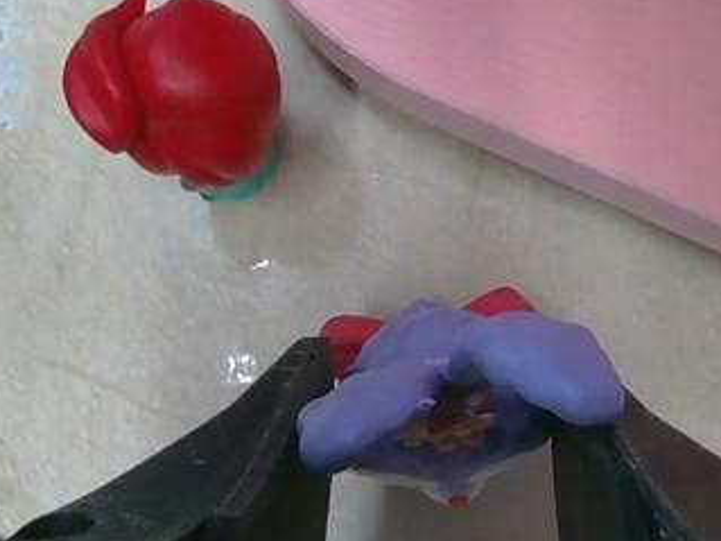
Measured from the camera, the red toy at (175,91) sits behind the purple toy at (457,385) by 39 millimeters.
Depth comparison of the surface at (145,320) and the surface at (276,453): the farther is the surface at (145,320).
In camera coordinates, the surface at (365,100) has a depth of 202 millimeters.
